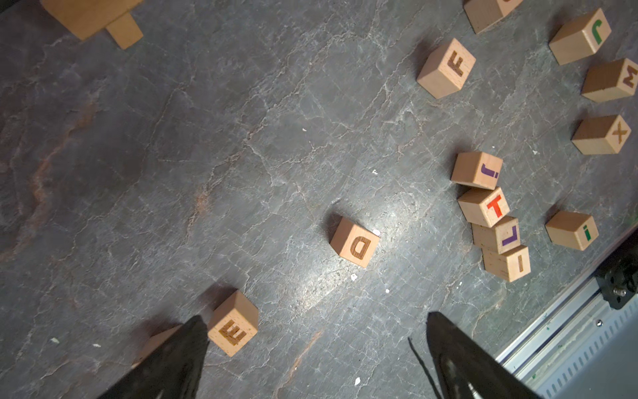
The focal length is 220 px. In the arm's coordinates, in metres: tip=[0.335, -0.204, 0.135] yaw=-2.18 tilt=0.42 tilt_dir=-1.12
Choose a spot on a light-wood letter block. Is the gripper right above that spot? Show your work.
Light-wood letter block: pixel (450, 61)
Spot straight below the gripper: (290, 240)
Error right in the image: about 0.140 m
Error up in the image: about 0.149 m
Image right, in the arm's axes = (cos(yaw), sin(yaw)) = (cos(-2.18), sin(-2.18)) = (-0.572, -0.820)
Image up, in the arm's axes = (-sin(yaw), cos(yaw)) = (0.820, -0.572)
Move = error right * image right + error up * image up = 0.140 * (-0.572, -0.820) + 0.149 * (0.820, -0.572) = (0.042, -0.200) m
Target = tip + move = (0.335, -0.204) + (0.042, -0.200) = (0.377, -0.404) m
Length of the move = sqrt(0.042^2 + (-0.200)^2) = 0.204 m
Lined up (within 0.02 m)? 0.204 >= 0.02, so no
